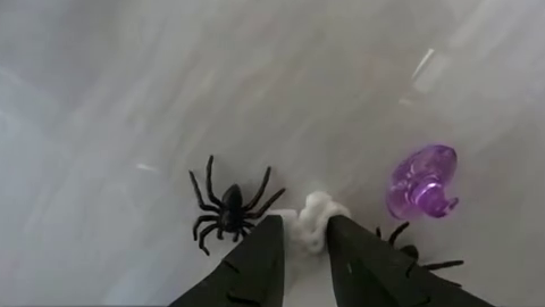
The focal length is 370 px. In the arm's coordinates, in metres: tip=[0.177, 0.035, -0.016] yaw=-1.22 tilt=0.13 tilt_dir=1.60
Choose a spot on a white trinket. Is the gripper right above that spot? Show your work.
White trinket: pixel (313, 212)
Spot straight below the gripper: (308, 232)
Offset right in the picture ≈ 0.001 m
Offset up in the picture ≈ 0.008 m
Picture right, in the arm's axes = (cos(yaw), sin(yaw)) = (cos(-1.22), sin(-1.22)) = (0.344, -0.939)
Picture up, in the arm's axes = (-sin(yaw), cos(yaw)) = (0.939, 0.344)
Move = offset right × picture right + offset up × picture up = 0.001 × (0.344, -0.939) + 0.008 × (0.939, 0.344) = (0.008, 0.002) m
New position = tip + move = (0.177, 0.035) + (0.008, 0.002) = (0.185, 0.037) m
Length of the move = √(0.008² + 0.002²) = 0.008 m
Lined up (within 0.02 m)? 0.008 < 0.02, so yes
